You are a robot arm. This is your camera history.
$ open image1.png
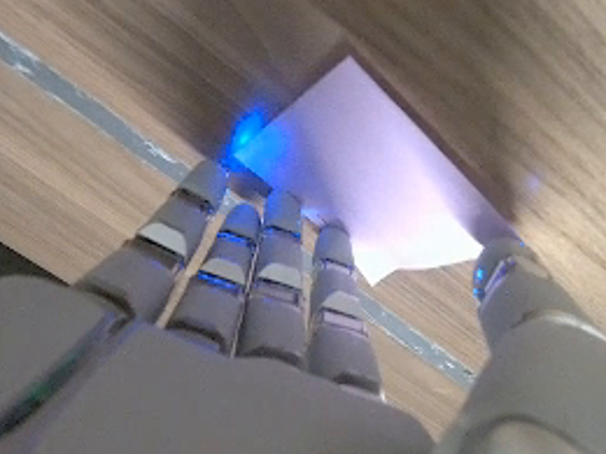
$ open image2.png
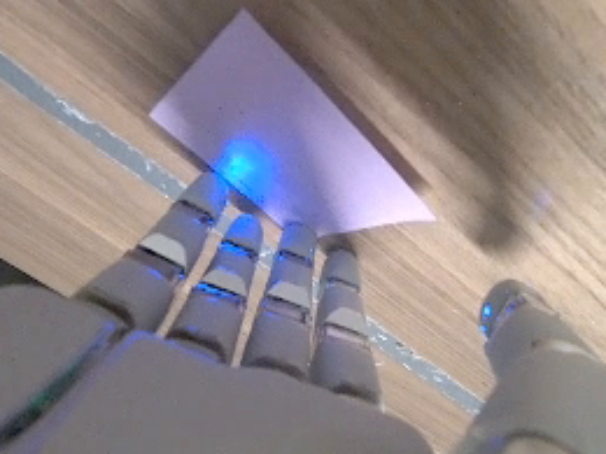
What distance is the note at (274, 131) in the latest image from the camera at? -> about 12.6 cm
